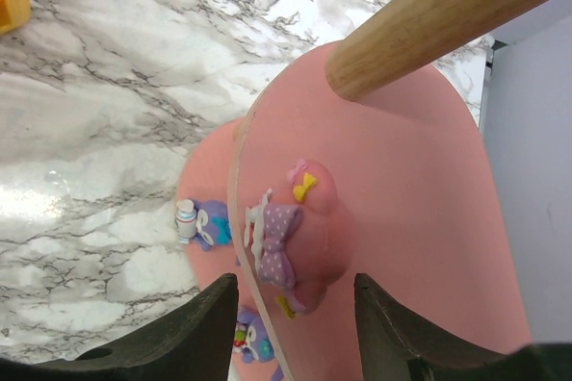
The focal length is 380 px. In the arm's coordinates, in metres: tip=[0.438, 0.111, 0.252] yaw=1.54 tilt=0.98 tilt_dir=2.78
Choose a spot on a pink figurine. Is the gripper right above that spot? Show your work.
Pink figurine: pixel (302, 231)
Where the gripper would land: (272, 278)
Offset right in the picture ≈ 0.015 m
Offset up in the picture ≈ 0.021 m
Picture right, in the arm's axes = (cos(yaw), sin(yaw)) = (cos(1.54), sin(1.54)) = (0.031, 1.000)
Picture up, in the arm's axes = (-sin(yaw), cos(yaw)) = (-1.000, 0.031)
Move = offset right * picture right + offset up * picture up = 0.015 * (0.031, 1.000) + 0.021 * (-1.000, 0.031) = (-0.021, 0.016) m
Goal = tip + move = (0.438, 0.111) + (-0.021, 0.016) = (0.417, 0.127) m
Length of the move = sqrt((-0.021)^2 + 0.016^2) = 0.026 m
Lined up (within 0.02 m)? 0.026 >= 0.02, so no
